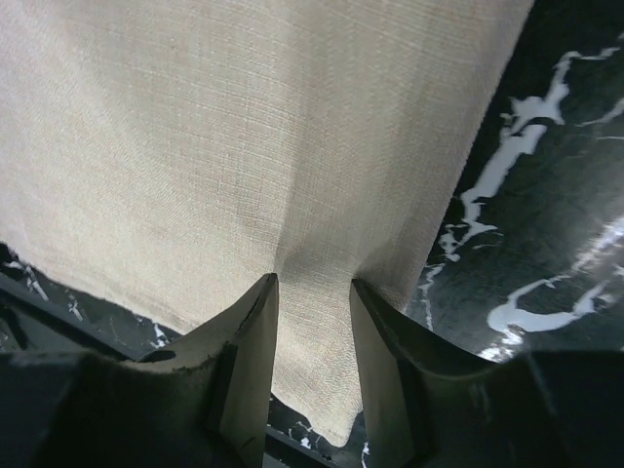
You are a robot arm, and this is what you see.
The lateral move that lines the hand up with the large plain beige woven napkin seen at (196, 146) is 1.7 inches to the left.
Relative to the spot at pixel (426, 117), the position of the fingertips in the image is lower.
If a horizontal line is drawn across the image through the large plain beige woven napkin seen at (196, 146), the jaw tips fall below it.
